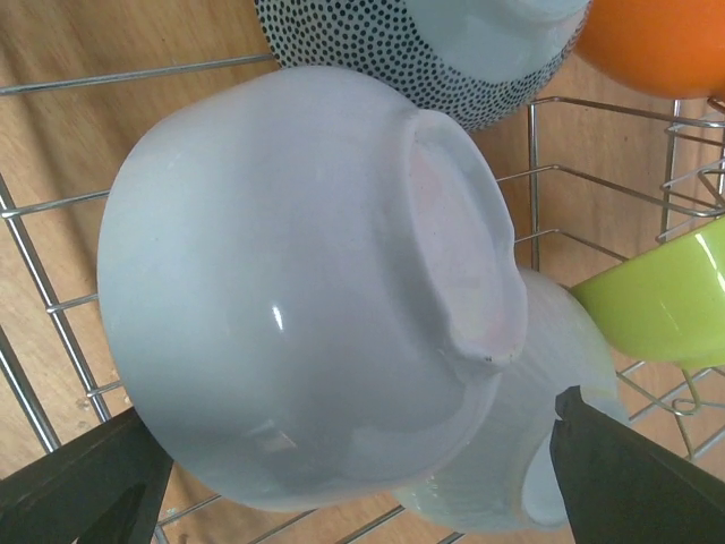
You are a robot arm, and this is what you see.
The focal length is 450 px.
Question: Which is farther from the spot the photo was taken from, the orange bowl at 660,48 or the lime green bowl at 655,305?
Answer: lime green bowl

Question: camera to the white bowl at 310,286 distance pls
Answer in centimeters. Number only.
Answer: 6.9

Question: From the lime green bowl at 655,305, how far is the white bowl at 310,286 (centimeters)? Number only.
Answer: 17.5

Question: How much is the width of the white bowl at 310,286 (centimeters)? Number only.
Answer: 8.8

